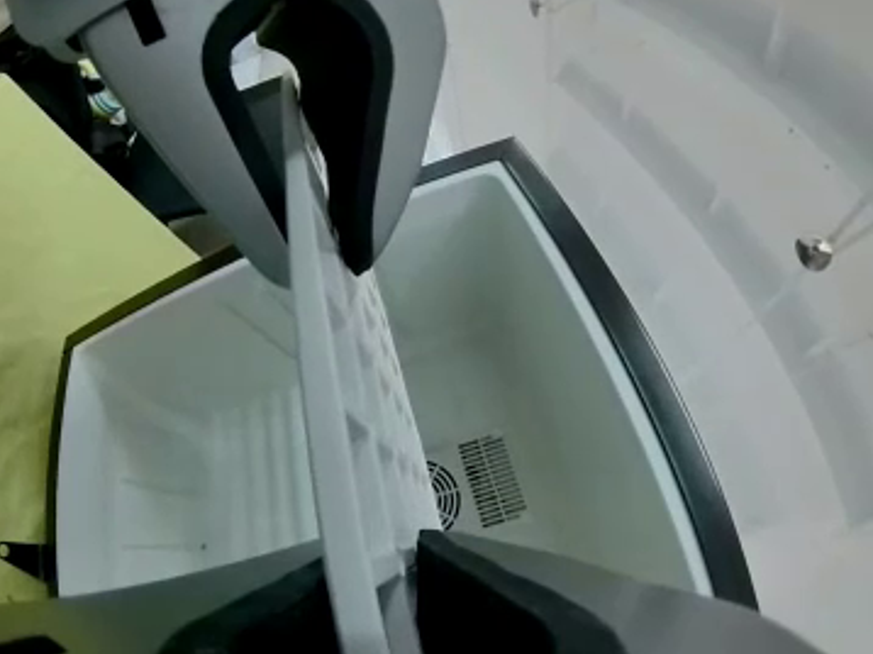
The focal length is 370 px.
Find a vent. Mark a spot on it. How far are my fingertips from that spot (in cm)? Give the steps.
Where the fingertips would meet: pixel (383, 522), depth ≈ 10.7 cm
Vent: pixel (488, 467), depth ≈ 36.5 cm
Ahead = object depth - fingertip depth = 36.5 - 10.7 = 25.8 cm
Right of the fingertips ≈ 9.2 cm
Down from the fingertips ≈ 6.9 cm
Total distance = √(ahead² + right² + down²) = √(25.8² + 9.2² + 6.9²) = 28.2 cm
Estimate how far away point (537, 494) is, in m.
0.342
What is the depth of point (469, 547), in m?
0.098
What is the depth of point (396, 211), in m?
0.120
